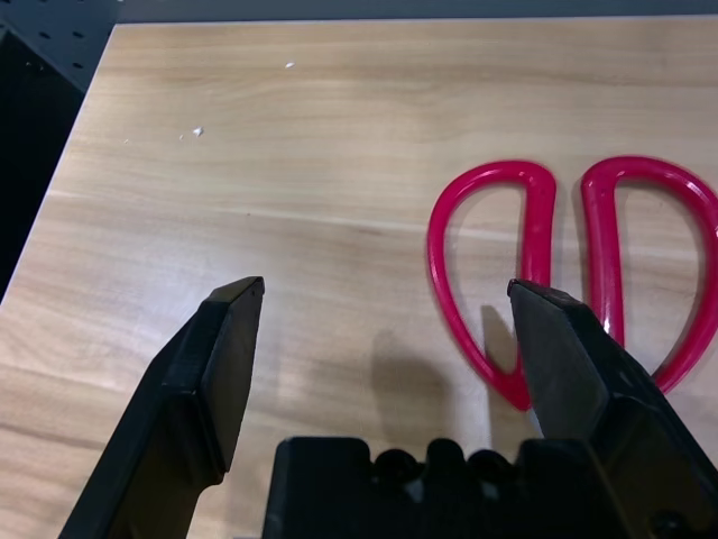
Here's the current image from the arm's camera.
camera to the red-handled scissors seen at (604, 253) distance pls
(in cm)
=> about 14.1 cm
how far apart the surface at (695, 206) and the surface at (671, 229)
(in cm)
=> about 1.1 cm
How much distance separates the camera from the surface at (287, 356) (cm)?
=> about 15.9 cm
